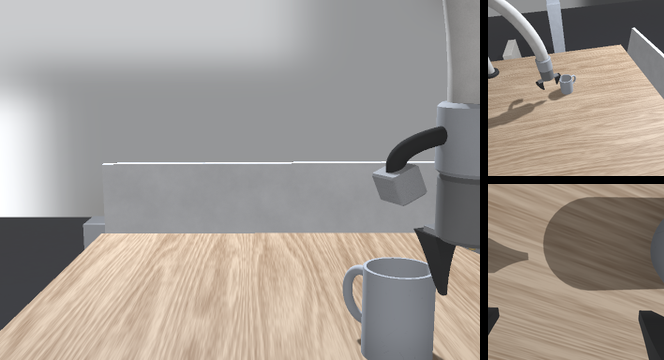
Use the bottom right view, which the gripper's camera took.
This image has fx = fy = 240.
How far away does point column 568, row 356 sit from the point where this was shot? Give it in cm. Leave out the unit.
21.3

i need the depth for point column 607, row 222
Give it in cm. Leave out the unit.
16.5

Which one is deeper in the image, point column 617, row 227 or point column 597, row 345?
point column 597, row 345

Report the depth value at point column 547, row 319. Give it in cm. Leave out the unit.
19.8

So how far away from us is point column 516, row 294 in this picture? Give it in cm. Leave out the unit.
19.0

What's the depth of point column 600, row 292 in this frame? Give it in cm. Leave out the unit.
18.7

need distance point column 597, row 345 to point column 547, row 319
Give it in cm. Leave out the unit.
4.8

